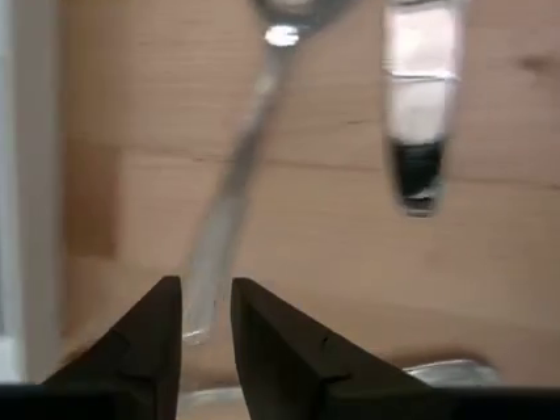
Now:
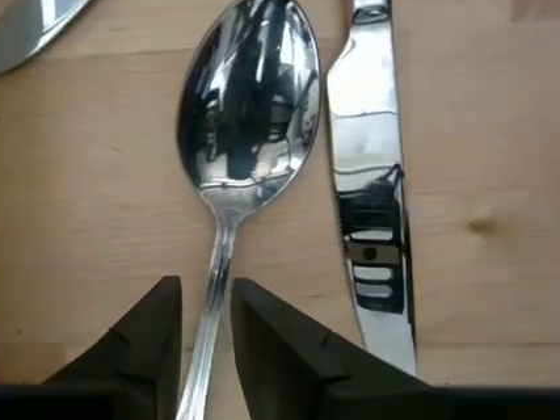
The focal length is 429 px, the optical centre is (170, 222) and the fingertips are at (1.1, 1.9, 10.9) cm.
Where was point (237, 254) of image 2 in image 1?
[287, 79]
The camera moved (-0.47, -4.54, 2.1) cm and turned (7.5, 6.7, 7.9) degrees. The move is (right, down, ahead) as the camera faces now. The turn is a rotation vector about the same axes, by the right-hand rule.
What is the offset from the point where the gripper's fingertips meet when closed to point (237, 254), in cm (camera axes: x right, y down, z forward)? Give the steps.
Match in image 1: (287, 79)
Lens distortion: small
With the camera's turn undone = (287, 79) rotated by (-7.5, -6.7, -7.9) degrees = (216, 131)
Parallax in y = 131 − 254 = -123 px
Pixels from centre = 131 − 222 = -91 px
Depth = (focal length × move down − pixels from centre × move ahead) ÷ parallax = (429 × (-4.54) − (-91) × 2.1) ÷ (-123) = (-1947.66 − (-191.1)) ÷ (-123) = -1756.56 ÷ (-123) = 14.3 cm
Right of the camera = (x − centre x) × depth ÷ focal length = (237 − 170) × 14.3 ÷ 429 = 2.2 cm
Down from the camera = (y − centre y) × depth ÷ focal length = (254 − 222) × 14.3 ÷ 429 = 1.1 cm
Offset = (right, down, depth) − fingertips = (2.2, 1.1, 14.3) − (1.1, 1.9, 10.9) = (1.1, -0.8, 3.4) cm
Between the fingers? no
